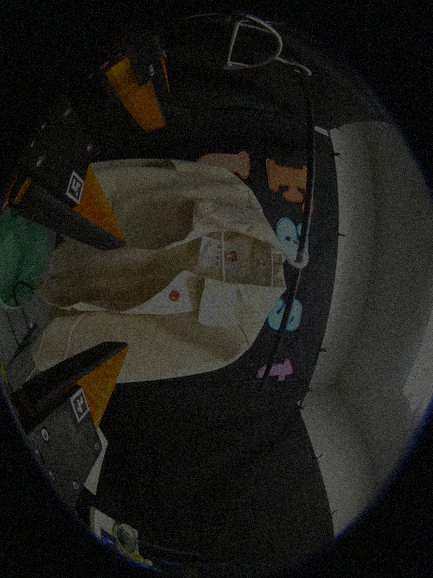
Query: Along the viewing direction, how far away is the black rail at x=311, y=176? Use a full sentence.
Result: In this image, the depth of the black rail at x=311, y=176 is roughly 0.280 m.
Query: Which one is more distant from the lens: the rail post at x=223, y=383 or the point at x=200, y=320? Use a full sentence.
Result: Comparing the rail post at x=223, y=383 with the point at x=200, y=320, the object at greater depth is the rail post at x=223, y=383.
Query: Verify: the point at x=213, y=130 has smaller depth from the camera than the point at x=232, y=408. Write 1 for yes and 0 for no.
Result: 1
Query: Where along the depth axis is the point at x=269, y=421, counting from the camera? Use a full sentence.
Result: In this image, the depth of the point at x=269, y=421 is roughly 1.212 m.
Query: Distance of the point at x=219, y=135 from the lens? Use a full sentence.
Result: Along the camera's viewing axis, the point at x=219, y=135 is 0.767 m out.
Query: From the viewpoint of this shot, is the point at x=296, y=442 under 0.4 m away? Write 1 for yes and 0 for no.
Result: 0
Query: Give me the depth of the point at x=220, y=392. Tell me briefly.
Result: The point at x=220, y=392 sits 1.126 m from the camera.
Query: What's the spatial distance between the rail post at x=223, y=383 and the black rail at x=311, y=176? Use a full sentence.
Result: Between the rail post at x=223, y=383 and the black rail at x=311, y=176, the distance is 0.590 m.
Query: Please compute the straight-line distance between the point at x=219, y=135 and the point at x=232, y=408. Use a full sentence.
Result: The point at x=232, y=408 lies at a distance from the point at x=219, y=135 of about 1.710 m.
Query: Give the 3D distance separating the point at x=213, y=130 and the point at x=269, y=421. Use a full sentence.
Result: The direct distance between the point at x=213, y=130 and the point at x=269, y=421 works out to 1.980 m.
